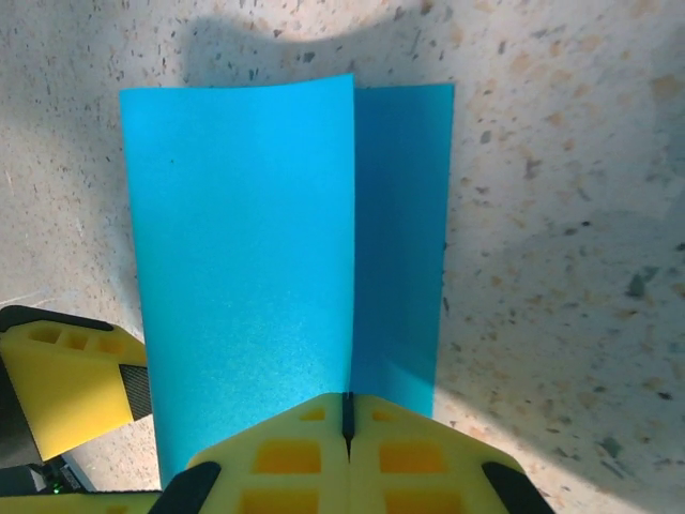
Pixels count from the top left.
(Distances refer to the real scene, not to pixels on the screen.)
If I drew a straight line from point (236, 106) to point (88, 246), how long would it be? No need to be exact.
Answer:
17cm
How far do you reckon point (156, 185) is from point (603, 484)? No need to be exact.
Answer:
13cm
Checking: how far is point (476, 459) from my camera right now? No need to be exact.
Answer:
6cm
